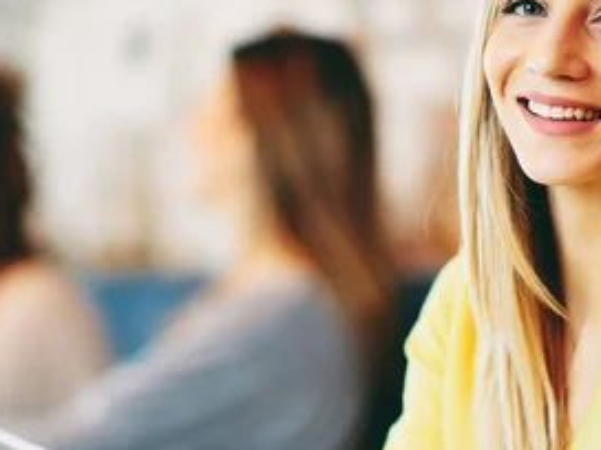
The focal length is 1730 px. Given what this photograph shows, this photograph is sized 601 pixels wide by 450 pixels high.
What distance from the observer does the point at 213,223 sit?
378 cm

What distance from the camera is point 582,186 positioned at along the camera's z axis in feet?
4.91

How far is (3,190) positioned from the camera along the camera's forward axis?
338 centimetres

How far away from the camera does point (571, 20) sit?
1406 mm

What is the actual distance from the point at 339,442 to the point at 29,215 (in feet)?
3.25

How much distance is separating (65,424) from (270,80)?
0.65m

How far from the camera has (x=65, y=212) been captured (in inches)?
161

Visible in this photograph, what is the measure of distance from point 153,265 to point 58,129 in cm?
42

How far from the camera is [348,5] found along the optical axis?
11.2 ft

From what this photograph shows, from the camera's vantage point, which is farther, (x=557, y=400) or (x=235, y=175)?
(x=235, y=175)

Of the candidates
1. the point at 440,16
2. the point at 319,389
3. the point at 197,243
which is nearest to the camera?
the point at 319,389

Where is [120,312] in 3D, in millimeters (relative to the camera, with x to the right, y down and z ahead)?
(-376, 182, 3589)

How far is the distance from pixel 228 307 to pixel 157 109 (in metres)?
1.23

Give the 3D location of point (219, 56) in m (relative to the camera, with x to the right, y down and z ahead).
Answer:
(-0.17, -0.36, 3.73)

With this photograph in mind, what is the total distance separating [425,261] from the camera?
11.0 ft

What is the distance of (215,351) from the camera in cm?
272

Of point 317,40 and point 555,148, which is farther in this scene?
point 317,40

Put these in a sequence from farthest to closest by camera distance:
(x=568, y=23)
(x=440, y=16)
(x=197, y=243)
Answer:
1. (x=197, y=243)
2. (x=440, y=16)
3. (x=568, y=23)

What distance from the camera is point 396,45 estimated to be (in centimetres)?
331

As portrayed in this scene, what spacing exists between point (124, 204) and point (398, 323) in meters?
1.33

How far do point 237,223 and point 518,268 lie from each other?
1.36 metres

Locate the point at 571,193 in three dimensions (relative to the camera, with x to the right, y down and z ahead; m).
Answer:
(0.24, -0.03, 1.51)
